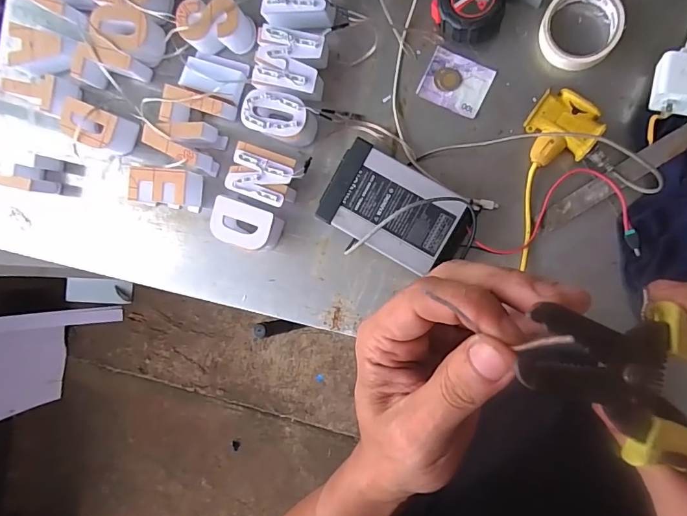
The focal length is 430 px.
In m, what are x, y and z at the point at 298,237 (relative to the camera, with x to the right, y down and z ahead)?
(-0.061, -0.028, 0.607)

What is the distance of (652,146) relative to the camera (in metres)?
0.481

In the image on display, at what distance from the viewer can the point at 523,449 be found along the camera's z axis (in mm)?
256

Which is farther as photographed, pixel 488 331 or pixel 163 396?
pixel 163 396

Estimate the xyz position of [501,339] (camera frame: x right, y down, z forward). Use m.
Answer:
(0.057, 0.029, 0.151)

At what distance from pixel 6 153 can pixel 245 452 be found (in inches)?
44.72

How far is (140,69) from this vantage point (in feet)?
2.088

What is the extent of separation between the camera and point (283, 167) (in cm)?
55.7

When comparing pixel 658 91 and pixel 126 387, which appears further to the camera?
pixel 126 387

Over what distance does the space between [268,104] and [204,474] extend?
4.555ft

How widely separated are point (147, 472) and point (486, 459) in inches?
66.31

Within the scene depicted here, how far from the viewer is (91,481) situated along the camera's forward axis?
5.474 ft

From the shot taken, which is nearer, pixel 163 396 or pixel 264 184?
pixel 264 184

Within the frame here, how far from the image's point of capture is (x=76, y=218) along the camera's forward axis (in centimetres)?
70.4

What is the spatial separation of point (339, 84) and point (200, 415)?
51.11 inches

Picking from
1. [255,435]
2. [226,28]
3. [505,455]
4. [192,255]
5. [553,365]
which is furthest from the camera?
[255,435]

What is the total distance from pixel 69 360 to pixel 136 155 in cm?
129.2

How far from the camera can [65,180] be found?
2.308 feet

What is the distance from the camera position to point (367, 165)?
53.5cm

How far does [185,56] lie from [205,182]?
0.171 meters

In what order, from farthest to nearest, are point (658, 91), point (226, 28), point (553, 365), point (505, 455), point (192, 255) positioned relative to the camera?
point (192, 255) → point (226, 28) → point (658, 91) → point (505, 455) → point (553, 365)

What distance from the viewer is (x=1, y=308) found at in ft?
4.679

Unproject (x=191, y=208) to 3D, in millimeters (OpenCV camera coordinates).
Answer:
(-214, -70, 636)
